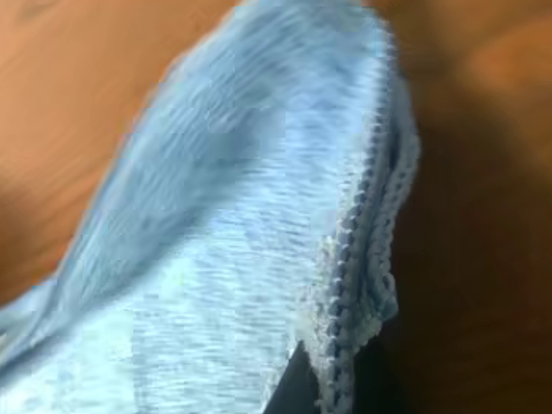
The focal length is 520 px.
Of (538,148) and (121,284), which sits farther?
(121,284)

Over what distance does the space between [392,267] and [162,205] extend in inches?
3.12

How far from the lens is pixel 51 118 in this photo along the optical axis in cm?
31.2

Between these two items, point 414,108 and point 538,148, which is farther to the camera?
point 414,108

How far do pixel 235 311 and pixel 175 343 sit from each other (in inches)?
1.01

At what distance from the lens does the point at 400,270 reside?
0.124m

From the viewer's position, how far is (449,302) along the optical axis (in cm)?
11.3

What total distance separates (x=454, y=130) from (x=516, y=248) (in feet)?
0.107

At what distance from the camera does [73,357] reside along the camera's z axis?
19.3 cm

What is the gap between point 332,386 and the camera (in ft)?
0.248

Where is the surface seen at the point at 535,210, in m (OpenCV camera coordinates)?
(0.055, 0.001, 0.103)

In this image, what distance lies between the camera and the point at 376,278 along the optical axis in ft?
0.337

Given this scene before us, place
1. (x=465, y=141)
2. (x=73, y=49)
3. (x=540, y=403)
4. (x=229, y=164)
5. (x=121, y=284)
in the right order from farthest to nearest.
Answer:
(x=73, y=49) → (x=121, y=284) → (x=229, y=164) → (x=465, y=141) → (x=540, y=403)

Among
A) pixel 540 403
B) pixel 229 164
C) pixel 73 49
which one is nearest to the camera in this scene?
pixel 540 403

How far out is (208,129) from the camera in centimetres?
16.1

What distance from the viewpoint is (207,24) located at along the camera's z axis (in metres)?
0.212

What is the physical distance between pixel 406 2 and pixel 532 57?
4.3 centimetres

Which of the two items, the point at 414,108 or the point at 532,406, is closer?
the point at 532,406

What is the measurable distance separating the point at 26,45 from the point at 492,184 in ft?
1.203

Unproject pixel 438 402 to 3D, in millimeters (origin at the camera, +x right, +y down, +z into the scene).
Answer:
(36, 43, 110)

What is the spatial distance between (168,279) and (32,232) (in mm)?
159

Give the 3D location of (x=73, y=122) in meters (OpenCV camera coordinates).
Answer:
(-0.107, -0.045, 0.285)

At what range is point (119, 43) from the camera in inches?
10.54
